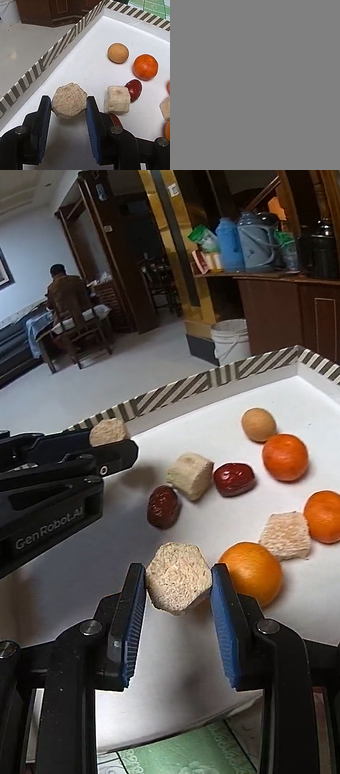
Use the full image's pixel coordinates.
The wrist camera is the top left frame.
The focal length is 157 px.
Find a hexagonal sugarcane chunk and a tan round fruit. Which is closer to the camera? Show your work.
Hexagonal sugarcane chunk: at (68, 104), depth ≈ 11.1 cm
Tan round fruit: at (118, 53), depth ≈ 18.8 cm
Compare the depths: 11.1 < 18.8
Closer: hexagonal sugarcane chunk
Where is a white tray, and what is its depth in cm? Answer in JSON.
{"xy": [158, 22], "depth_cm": 22.8}
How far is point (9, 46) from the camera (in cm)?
147.6
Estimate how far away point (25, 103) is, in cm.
16.2
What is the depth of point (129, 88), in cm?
15.6
